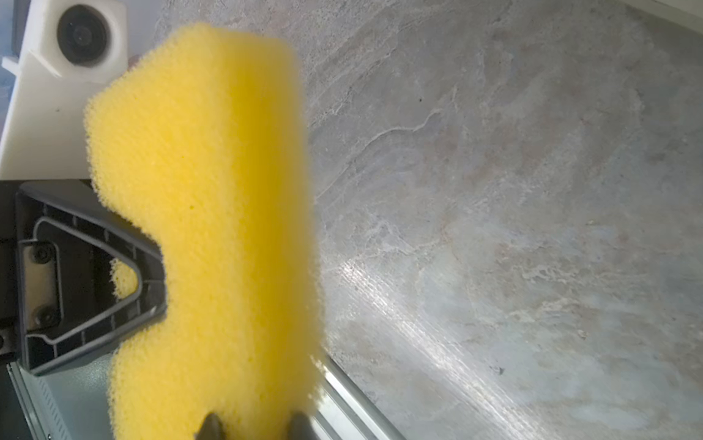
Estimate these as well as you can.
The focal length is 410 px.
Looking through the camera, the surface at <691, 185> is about 0.301 m away.
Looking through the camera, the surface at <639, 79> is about 0.309 m away.
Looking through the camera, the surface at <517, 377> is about 0.342 m away.
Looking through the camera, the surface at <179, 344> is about 0.099 m away.
